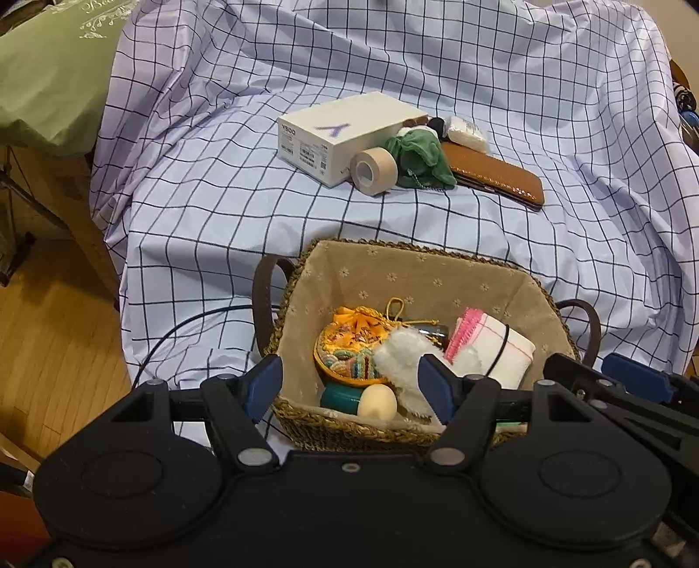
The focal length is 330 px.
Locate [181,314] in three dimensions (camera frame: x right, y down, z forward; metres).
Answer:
(-0.184, 0.031, 0.316)

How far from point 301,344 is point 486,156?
1.116ft

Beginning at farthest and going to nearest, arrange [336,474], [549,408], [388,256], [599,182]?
[599,182] → [388,256] → [549,408] → [336,474]

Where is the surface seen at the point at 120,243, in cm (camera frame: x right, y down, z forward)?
(-28.7, -5.3, 32.7)

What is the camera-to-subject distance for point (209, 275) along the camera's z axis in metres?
0.305

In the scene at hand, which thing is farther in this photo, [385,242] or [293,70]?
[293,70]

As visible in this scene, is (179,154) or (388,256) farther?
(179,154)

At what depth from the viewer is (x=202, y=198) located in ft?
1.034

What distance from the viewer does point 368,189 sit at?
0.327m

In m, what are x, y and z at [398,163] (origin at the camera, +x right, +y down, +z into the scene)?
(0.050, -0.136, 0.342)

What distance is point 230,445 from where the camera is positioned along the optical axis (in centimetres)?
6.2

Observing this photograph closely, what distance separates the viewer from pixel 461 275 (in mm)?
305

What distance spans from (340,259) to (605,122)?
54.0 cm

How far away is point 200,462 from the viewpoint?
0.177 feet

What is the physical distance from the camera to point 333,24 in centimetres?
43.0

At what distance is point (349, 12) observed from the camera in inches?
16.20

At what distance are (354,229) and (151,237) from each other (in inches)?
8.21

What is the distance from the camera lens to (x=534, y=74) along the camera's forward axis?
0.434 metres

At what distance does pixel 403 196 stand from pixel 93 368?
96.3 cm

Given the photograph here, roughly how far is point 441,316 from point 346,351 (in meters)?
0.121

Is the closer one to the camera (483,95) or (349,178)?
(349,178)

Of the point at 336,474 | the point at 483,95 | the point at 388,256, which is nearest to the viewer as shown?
the point at 336,474

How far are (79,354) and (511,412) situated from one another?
1.110 metres
